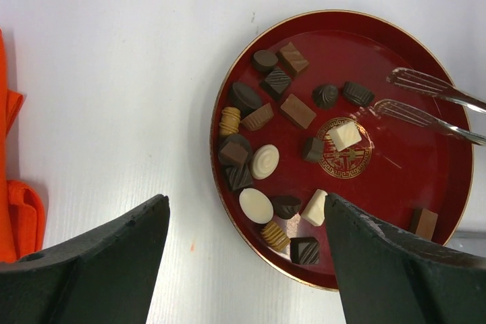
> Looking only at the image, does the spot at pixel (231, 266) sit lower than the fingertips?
Yes
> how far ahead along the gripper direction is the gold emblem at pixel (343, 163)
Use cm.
12.6 cm
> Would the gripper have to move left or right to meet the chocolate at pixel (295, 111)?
Right
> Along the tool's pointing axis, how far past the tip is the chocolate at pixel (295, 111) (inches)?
6.2 in
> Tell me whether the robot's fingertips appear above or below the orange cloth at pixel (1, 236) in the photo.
Above
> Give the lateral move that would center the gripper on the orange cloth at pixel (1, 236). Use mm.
Left 214 mm
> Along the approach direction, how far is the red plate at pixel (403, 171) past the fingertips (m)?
0.127 m
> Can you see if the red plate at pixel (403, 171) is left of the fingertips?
No
